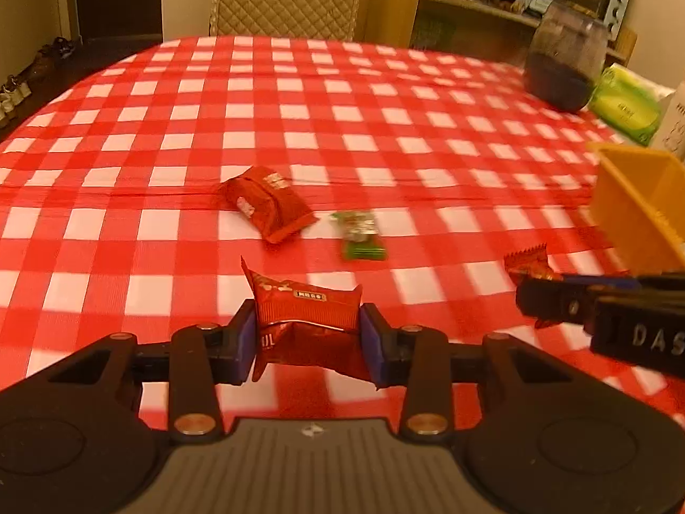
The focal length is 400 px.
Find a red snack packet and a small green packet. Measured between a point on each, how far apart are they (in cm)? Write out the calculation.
Red snack packet: pixel (267, 200), depth ≈ 25.3 cm
Small green packet: pixel (358, 226), depth ≈ 25.5 cm
Offset in the image plane ≈ 6.1 cm
Depth offset = 25.5 - 25.3 = 0.2 cm
Distance = √(offset in the image plane² + depth offset²) = √(6.1² + 0.2²) = 6.1 cm
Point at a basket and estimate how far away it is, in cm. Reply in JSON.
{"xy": [641, 219], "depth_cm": 24.2}
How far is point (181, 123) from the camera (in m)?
0.354
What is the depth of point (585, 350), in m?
0.209
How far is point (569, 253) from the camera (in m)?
0.278
